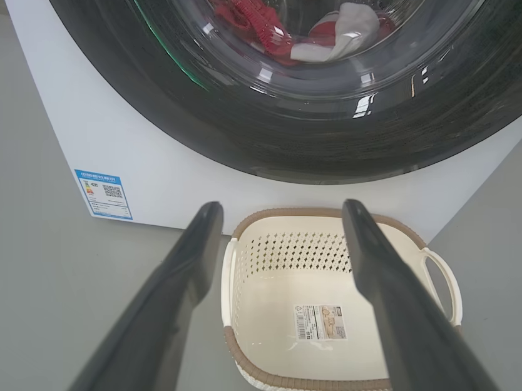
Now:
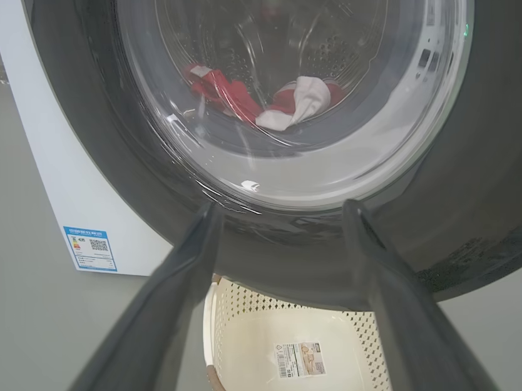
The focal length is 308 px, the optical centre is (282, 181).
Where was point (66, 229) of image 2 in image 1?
[77, 173]
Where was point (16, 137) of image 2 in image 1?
[30, 76]
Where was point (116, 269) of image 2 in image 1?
[131, 218]
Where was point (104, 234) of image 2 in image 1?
[118, 180]
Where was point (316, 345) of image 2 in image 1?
[337, 308]
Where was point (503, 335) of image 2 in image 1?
out of view
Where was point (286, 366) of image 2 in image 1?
[305, 328]
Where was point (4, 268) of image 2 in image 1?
[17, 211]
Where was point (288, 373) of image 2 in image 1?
[307, 335]
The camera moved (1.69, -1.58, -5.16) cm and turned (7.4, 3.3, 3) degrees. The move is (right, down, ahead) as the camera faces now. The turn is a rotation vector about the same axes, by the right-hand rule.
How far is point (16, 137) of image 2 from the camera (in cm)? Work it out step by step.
Same point in image 1: (30, 76)
Lens distortion: too large to triangulate
Estimated depth: about 76.4 cm
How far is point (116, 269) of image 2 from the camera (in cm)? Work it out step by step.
Same point in image 1: (131, 218)
Lens distortion: small
Corrected for the turn = (131, 218) rotated by (-7.4, -3.3, -3) degrees = (107, 270)
Disparity in x = 107 - 116 = -9 px, too small to triangulate
Estimated depth: about 52.7 cm
